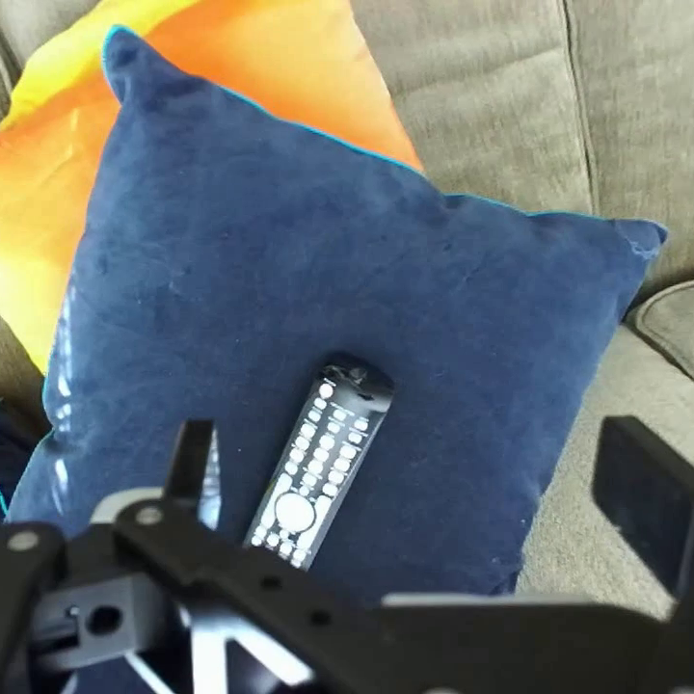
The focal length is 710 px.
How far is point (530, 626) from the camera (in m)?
0.092
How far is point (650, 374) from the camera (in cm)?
75.8
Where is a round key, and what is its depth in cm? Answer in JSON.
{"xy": [296, 514], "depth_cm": 45.3}
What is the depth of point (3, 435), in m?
0.703
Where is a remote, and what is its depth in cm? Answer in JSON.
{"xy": [334, 430], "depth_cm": 42.8}
